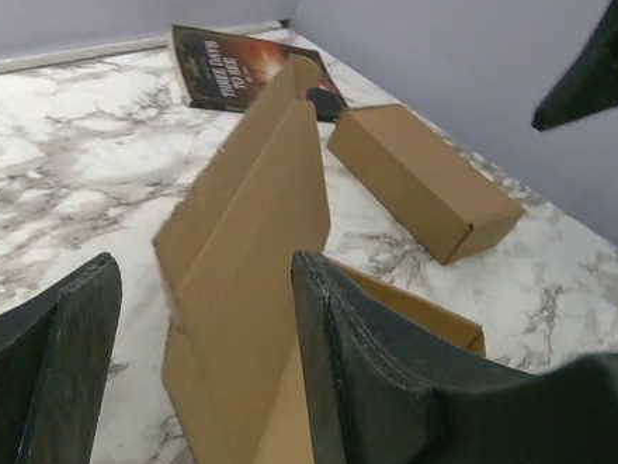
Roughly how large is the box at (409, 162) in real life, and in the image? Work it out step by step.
Real size ≈ 19.1 cm
Endpoints: (356, 109), (492, 245)
Apparent size = √((492 − 356)² + (245 − 109)²) = 192 px
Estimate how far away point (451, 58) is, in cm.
74.1
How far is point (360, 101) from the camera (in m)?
0.720
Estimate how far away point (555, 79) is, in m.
0.663
